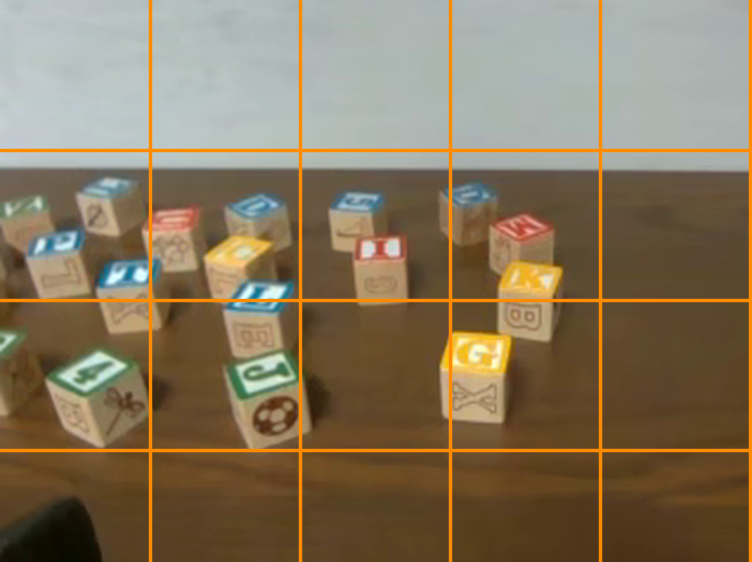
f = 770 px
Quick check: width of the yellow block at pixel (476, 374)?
3.1 cm

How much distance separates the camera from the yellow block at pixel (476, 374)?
34.7 cm

